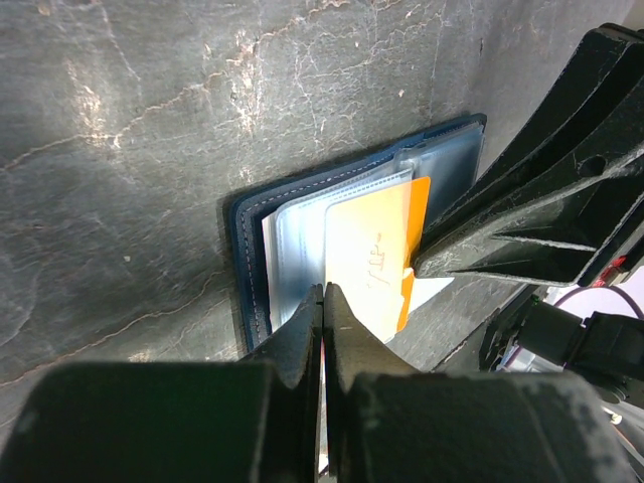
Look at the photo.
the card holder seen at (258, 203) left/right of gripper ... Left.
